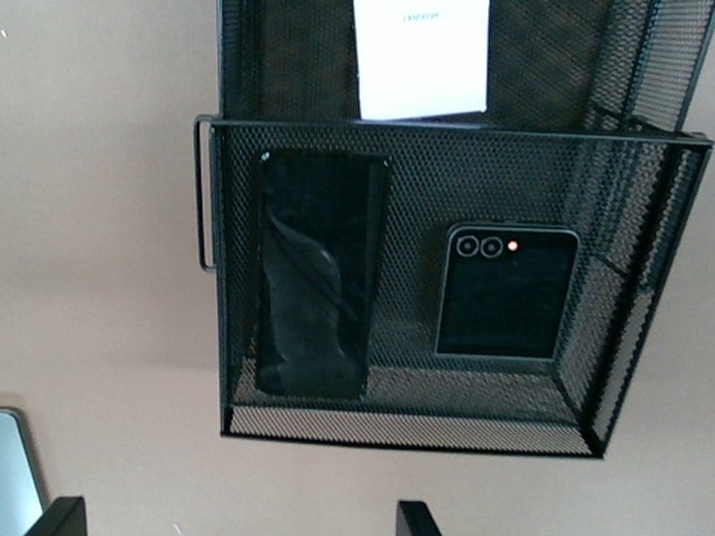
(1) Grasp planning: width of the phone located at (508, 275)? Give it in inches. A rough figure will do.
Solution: 3 in
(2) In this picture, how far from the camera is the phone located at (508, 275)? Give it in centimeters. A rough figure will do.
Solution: 34 cm
